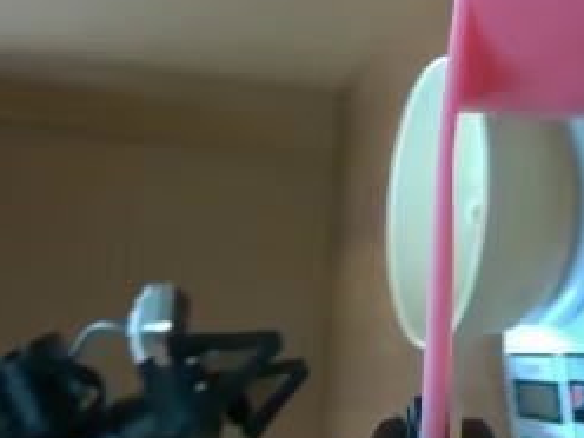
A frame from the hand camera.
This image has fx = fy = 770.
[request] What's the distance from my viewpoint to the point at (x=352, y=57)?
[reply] ~1.099 metres
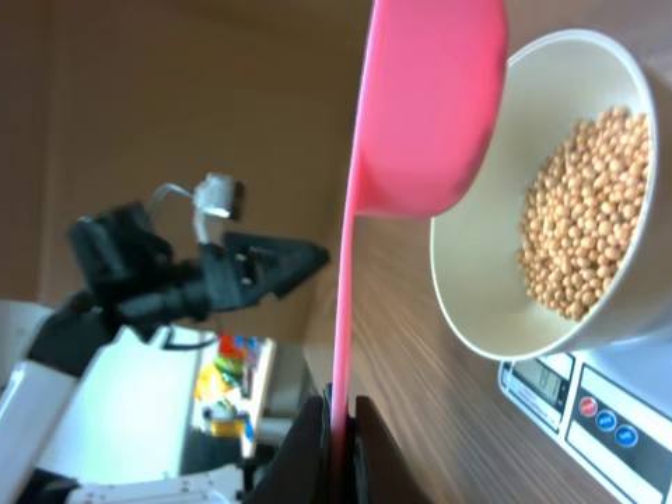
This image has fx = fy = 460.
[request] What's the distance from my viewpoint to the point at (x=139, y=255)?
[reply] ~0.425 metres
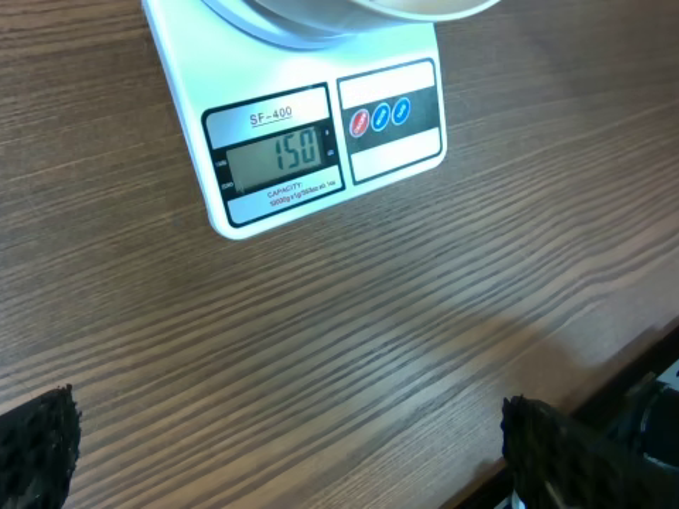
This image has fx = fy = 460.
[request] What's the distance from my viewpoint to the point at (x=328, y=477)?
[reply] ~0.279 metres
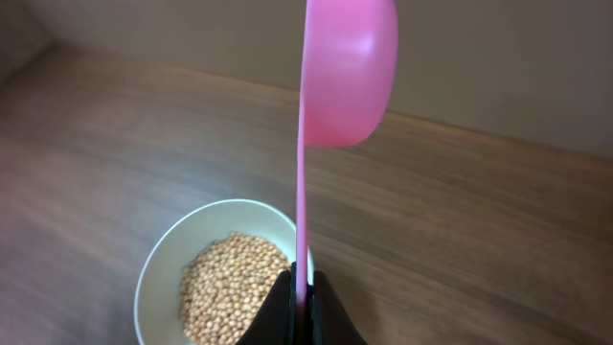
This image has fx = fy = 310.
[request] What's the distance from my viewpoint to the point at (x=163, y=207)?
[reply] ~0.456 metres
